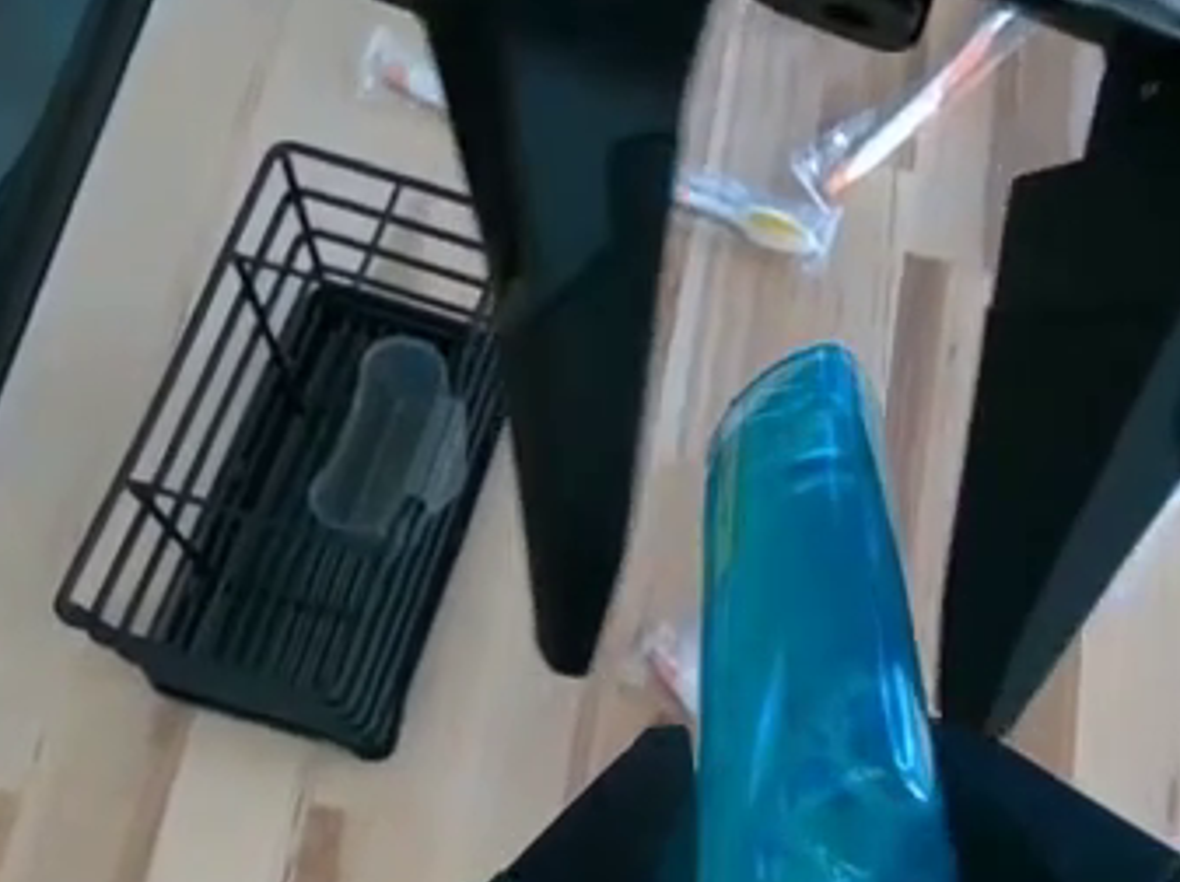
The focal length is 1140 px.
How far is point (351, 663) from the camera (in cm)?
37.4
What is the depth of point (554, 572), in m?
0.11
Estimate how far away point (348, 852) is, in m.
0.37
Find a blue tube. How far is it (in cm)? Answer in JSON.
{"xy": [817, 778], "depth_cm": 8.7}
